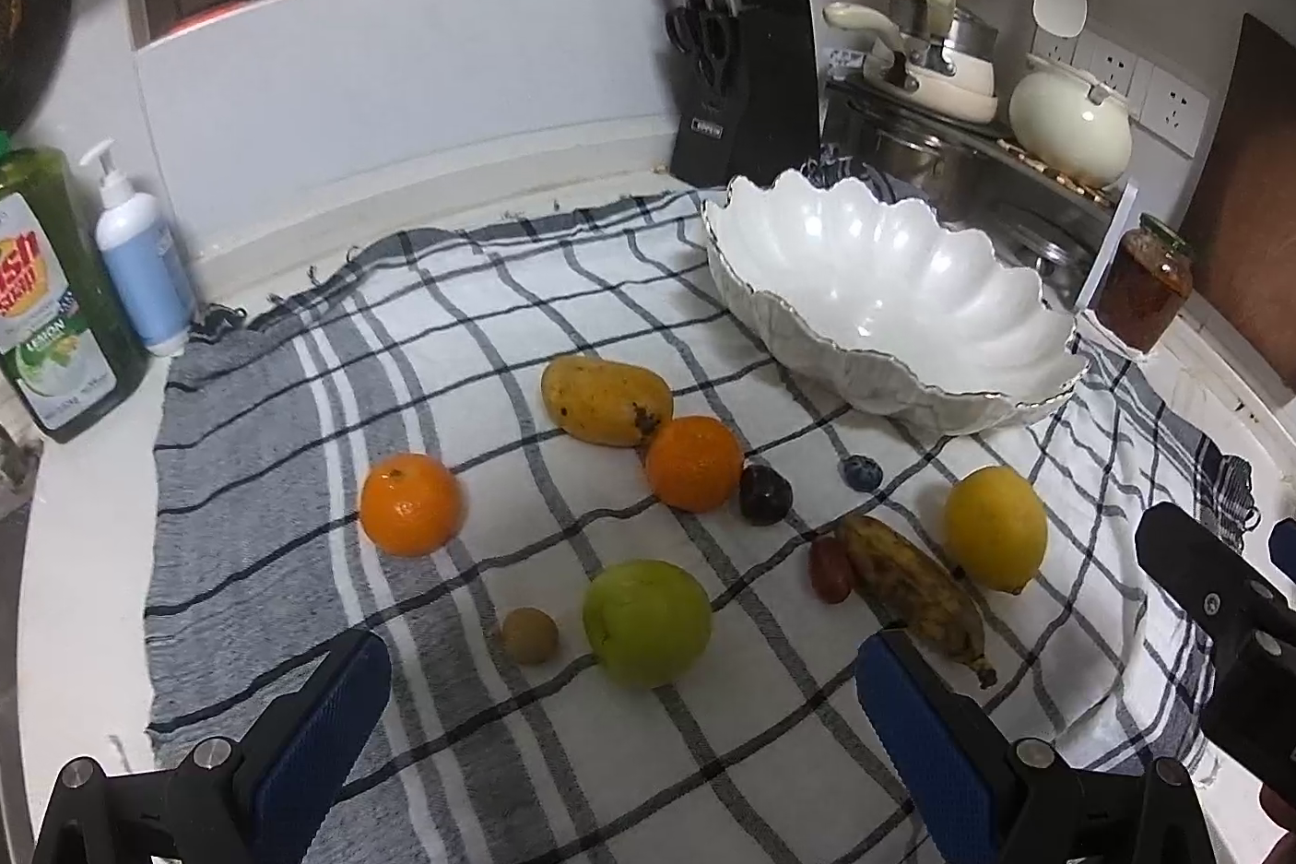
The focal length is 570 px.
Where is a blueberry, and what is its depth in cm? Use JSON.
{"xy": [860, 474], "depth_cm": 27.9}
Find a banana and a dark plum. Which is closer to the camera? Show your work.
Banana: at (914, 597), depth ~ 22.0 cm
Dark plum: at (765, 495), depth ~ 25.7 cm
Comparison: 22.0 < 25.7
Closer: banana
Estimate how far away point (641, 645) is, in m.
0.190
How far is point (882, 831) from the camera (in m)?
0.173
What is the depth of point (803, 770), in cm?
19.2
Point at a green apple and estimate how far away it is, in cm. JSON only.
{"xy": [647, 623], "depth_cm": 19.1}
